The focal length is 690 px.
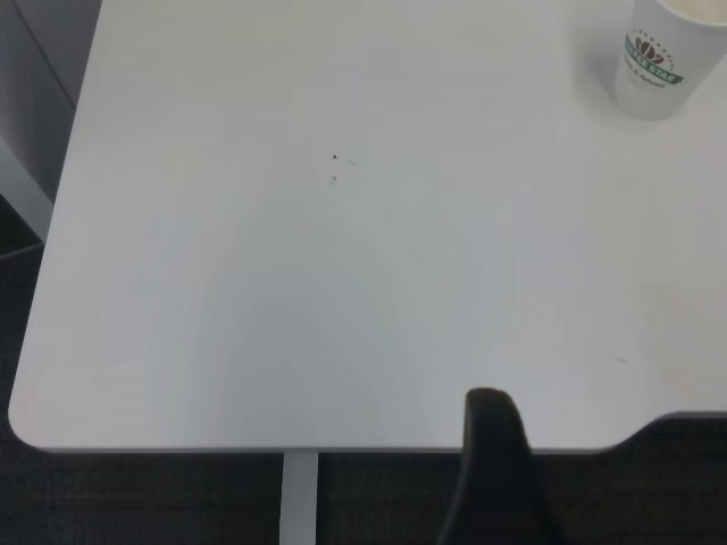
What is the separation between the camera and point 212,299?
1.704 feet

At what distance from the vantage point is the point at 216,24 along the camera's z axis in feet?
2.09

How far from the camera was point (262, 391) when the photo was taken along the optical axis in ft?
1.60

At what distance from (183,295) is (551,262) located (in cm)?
27.7

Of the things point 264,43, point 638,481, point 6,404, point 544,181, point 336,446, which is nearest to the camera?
point 336,446

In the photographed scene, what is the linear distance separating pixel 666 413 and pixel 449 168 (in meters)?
0.24

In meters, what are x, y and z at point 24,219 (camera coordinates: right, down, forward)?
(-0.315, -0.056, 0.639)

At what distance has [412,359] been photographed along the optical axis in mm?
496

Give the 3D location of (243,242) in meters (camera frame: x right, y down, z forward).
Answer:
(-0.099, -0.030, 0.540)

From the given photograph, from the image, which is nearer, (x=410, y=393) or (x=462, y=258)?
(x=410, y=393)

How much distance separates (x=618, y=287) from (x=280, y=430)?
0.27 meters

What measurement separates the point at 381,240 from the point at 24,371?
10.79 inches

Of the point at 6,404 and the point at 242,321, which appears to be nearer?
the point at 242,321

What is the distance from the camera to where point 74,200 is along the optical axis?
0.56 meters

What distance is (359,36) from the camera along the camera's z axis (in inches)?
24.73

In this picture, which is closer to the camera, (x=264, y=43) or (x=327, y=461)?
(x=264, y=43)

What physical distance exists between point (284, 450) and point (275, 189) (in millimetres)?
209

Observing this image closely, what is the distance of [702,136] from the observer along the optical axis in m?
0.57

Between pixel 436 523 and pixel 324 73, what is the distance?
802mm

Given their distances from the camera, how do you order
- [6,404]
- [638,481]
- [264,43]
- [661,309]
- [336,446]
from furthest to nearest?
[6,404]
[638,481]
[264,43]
[661,309]
[336,446]

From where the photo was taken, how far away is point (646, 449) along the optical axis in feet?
3.88

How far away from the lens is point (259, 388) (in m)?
0.49

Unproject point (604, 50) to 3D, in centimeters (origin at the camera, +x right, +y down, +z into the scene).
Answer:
(20.4, -20.2, 61.5)
